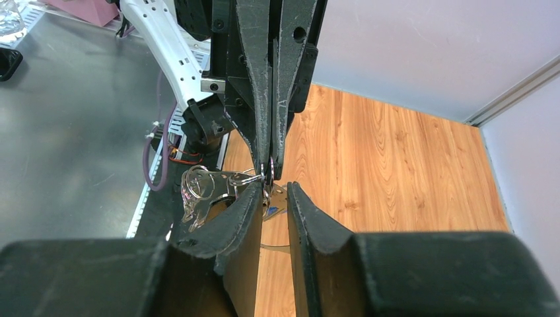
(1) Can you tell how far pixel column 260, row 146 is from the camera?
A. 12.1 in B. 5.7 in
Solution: B
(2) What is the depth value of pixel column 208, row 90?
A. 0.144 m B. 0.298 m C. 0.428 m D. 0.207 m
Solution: D
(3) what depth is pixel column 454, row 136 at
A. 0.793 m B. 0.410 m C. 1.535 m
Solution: A
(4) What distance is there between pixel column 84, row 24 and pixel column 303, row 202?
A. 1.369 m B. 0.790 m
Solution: B
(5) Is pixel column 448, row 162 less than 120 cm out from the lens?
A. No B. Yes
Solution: B
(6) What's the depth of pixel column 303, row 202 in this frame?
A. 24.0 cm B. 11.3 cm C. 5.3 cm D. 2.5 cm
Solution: B
